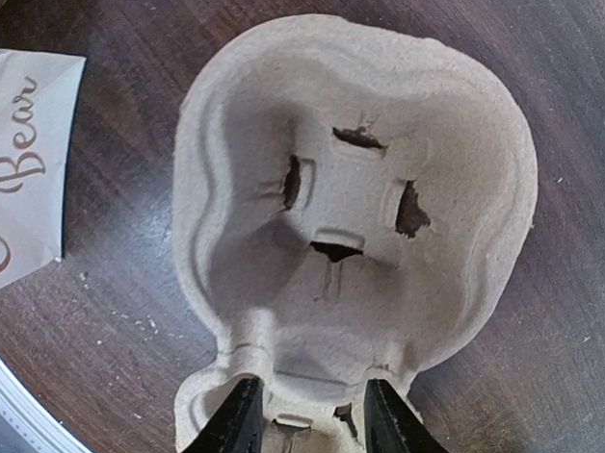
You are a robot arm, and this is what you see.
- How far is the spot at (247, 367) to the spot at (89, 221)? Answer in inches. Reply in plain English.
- 4.4 inches or so.
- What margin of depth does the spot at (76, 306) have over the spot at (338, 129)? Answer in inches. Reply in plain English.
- The spot at (76, 306) sits 1.7 inches further back.
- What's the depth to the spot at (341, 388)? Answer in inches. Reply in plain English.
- Estimated at 3.9 inches.
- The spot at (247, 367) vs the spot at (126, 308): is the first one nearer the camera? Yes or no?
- Yes
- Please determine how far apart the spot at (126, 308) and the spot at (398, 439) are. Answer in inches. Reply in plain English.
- Straight line: 5.8 inches.
